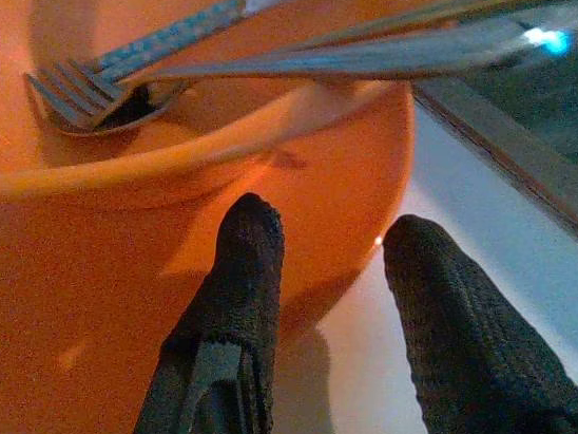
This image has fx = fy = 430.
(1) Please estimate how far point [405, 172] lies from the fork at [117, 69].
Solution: ~11.5 centimetres
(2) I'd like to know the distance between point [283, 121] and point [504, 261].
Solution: ~9.7 centimetres
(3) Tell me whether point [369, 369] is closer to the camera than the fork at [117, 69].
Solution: Yes
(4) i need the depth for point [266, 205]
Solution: ~9.6 centimetres
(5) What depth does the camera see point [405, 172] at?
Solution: ~14.2 centimetres
